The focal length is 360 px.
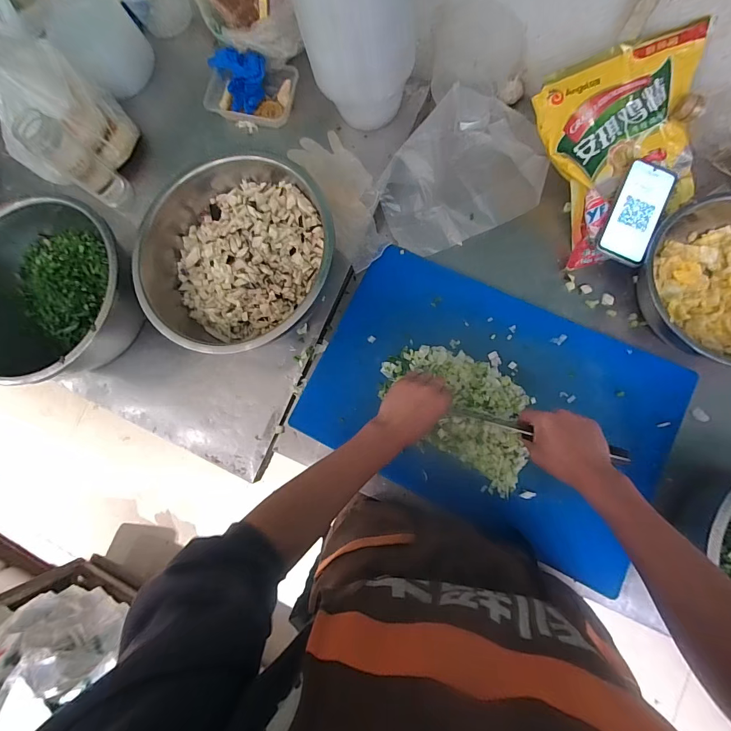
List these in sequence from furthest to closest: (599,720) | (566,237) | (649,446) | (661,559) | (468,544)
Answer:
1. (566,237)
2. (649,446)
3. (468,544)
4. (661,559)
5. (599,720)

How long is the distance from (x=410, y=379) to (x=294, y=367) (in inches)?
9.89

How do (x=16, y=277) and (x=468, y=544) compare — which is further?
(x=16, y=277)

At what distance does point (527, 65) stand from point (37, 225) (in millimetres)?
927

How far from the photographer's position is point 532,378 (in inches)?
22.89

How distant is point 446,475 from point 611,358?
31.9cm

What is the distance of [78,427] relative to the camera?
1.551 meters

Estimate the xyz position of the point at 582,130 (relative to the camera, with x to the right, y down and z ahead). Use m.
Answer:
(0.344, -0.372, 0.576)

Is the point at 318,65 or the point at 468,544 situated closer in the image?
the point at 468,544

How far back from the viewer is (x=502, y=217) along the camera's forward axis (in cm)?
64.8

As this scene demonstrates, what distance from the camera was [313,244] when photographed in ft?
1.890

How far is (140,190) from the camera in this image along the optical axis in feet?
2.462

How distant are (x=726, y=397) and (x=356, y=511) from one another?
59.9 cm

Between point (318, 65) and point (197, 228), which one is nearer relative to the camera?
point (318, 65)

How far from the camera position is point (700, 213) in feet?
1.877

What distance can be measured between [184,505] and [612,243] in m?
1.692

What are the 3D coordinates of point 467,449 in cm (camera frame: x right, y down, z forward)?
(15.6, 12.9, 55.5)

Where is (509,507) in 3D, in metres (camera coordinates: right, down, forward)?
(0.216, 0.213, 0.543)

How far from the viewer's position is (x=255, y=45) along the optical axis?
629 millimetres

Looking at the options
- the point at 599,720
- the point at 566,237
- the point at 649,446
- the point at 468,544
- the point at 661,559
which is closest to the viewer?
the point at 599,720

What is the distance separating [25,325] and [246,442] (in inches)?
18.88

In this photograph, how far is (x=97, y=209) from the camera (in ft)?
2.324

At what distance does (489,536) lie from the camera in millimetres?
544
